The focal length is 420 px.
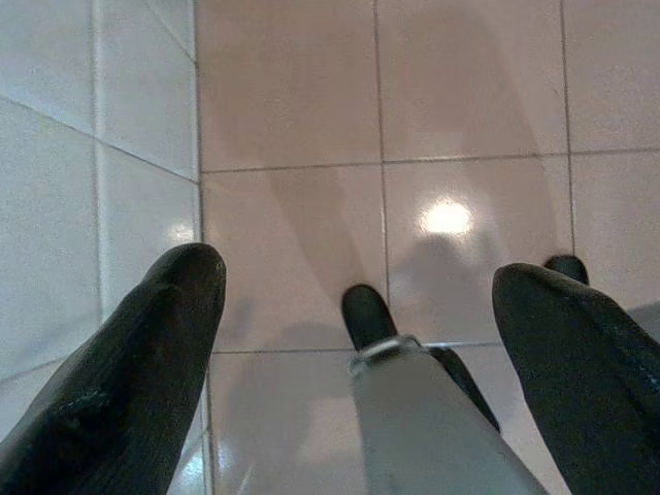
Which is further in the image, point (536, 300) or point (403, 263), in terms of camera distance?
point (403, 263)

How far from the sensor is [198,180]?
64.8cm

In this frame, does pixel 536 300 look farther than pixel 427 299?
No

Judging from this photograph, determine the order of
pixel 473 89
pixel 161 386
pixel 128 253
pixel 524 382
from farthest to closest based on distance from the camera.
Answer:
pixel 473 89
pixel 128 253
pixel 524 382
pixel 161 386

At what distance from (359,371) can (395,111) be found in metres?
0.46

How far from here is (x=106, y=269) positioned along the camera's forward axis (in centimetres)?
40.3

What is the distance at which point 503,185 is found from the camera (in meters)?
0.62

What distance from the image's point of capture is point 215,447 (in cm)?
65.8

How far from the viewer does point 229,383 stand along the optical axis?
652 mm

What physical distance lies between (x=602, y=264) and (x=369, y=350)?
19.20 inches

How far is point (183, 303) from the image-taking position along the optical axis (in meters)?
0.08

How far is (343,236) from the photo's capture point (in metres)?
0.64

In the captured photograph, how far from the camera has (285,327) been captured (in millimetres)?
647

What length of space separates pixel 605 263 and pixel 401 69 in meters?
0.42

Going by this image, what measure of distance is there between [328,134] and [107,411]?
612mm

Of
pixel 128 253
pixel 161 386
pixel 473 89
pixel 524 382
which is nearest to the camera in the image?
pixel 161 386

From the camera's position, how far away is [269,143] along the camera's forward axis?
64.1 centimetres

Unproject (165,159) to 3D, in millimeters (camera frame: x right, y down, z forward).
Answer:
(-220, -114, 544)

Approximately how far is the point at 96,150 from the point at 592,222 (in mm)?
647

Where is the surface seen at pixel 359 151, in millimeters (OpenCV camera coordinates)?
(37, -145, 636)

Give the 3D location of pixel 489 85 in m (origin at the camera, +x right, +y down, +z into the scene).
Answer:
(0.232, -0.243, 0.626)

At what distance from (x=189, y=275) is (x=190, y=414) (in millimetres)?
27

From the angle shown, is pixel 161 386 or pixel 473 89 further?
pixel 473 89
